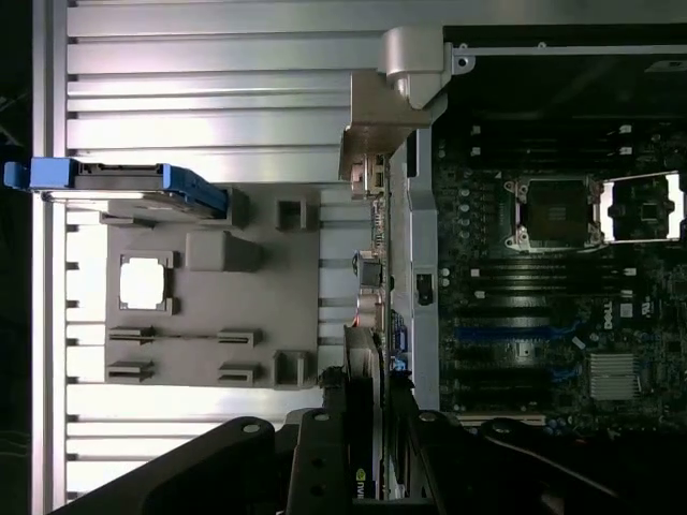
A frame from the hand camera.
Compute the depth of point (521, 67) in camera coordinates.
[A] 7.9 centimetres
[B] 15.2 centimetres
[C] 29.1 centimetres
[C] 29.1 centimetres
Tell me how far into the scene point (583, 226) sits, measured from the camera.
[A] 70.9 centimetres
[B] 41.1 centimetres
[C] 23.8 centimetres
[B] 41.1 centimetres
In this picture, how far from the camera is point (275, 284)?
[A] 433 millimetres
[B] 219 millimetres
[A] 433 millimetres
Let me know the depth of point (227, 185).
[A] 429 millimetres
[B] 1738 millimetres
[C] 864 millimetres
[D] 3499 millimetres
[A] 429 millimetres
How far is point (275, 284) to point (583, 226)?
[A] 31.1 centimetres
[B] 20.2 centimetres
[A] 31.1 centimetres
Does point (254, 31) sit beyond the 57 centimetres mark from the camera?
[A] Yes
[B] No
[B] No
